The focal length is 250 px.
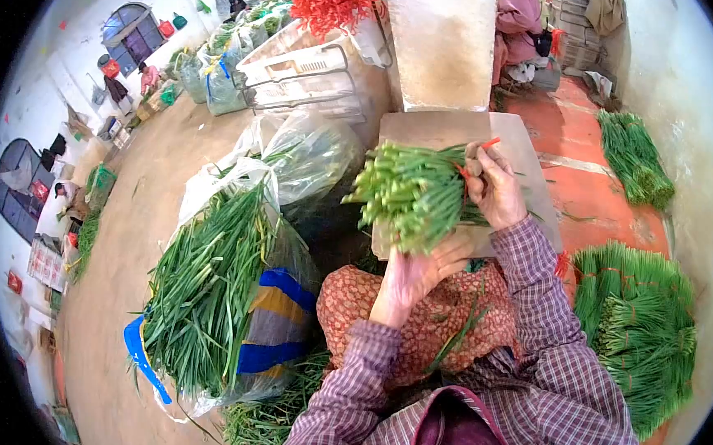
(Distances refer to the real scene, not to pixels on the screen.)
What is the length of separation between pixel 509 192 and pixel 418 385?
1.213ft

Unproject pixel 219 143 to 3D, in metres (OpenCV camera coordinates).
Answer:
(-1.030, -0.577, 1.625)

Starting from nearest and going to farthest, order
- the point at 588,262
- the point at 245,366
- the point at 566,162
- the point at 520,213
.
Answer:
1. the point at 520,213
2. the point at 245,366
3. the point at 588,262
4. the point at 566,162

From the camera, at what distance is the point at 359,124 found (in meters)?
0.84

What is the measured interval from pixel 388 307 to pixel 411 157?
0.737 ft

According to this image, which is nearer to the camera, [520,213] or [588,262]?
[520,213]

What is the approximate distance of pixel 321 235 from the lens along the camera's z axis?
860 millimetres

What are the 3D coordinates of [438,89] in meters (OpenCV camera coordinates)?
(0.232, -0.386, 0.638)

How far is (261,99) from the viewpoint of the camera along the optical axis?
0.89m

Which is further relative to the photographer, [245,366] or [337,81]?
[337,81]

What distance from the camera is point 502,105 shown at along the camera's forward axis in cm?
112.4

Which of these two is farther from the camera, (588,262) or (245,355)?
(588,262)

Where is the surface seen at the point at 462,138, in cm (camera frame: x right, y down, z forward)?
(27.8, -22.3, 60.3)

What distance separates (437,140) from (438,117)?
0.306ft

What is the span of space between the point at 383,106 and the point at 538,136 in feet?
2.67

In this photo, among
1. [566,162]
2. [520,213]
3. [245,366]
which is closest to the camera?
[520,213]

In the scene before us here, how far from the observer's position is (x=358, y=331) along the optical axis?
366mm

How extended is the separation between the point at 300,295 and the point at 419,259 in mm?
364

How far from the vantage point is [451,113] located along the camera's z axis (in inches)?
25.33

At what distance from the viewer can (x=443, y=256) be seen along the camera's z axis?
1.248 ft

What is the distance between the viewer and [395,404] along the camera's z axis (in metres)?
0.38

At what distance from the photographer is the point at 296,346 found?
23.68 inches

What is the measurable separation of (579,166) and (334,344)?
1347mm
